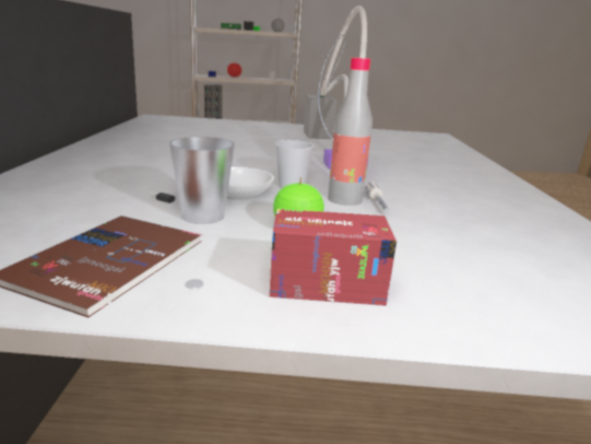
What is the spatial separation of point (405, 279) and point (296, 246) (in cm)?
15.5

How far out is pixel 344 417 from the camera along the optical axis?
3.635 ft

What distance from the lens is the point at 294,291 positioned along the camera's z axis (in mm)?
450

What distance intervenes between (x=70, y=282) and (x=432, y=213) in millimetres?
540

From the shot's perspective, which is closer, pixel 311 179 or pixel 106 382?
pixel 311 179

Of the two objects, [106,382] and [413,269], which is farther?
[106,382]

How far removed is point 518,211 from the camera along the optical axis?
76.4 cm

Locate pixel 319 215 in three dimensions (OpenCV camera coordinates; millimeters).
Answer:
(26, -7, 474)

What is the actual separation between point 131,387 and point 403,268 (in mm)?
905

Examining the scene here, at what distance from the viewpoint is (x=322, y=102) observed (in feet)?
3.978

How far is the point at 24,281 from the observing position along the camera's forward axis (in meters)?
0.429

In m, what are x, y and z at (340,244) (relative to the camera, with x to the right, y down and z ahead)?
(0.044, 0.022, 0.429)

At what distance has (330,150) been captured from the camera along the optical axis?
0.974 meters

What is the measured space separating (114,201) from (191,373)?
69.2 centimetres

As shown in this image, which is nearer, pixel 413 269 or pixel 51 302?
pixel 51 302

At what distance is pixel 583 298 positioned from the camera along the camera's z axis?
501 millimetres

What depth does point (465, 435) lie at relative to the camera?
1.085 m
